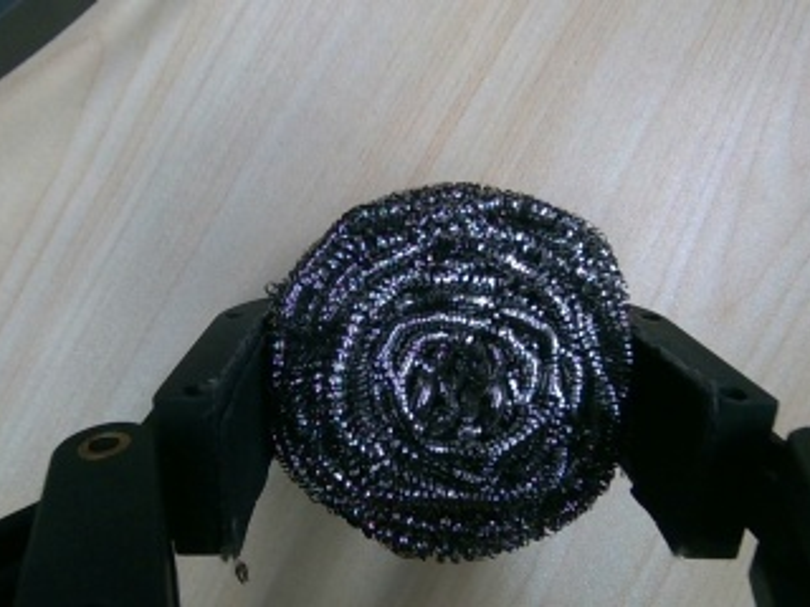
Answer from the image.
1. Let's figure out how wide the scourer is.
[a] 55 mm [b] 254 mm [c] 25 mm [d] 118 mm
a
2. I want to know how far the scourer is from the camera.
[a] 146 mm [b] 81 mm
b
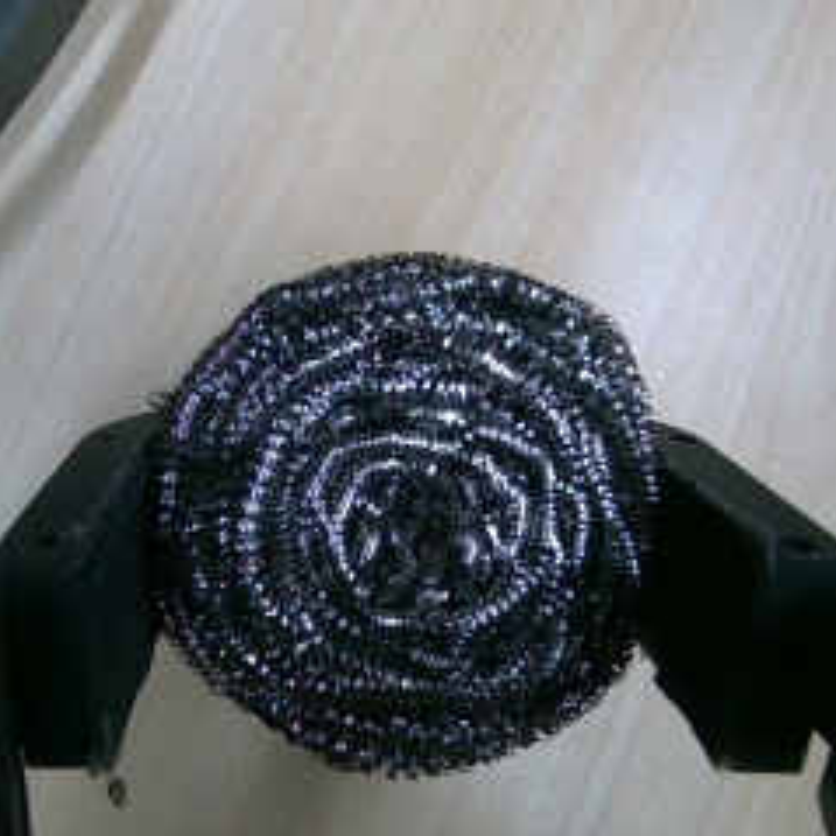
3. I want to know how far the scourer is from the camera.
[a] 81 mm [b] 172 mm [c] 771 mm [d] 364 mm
a
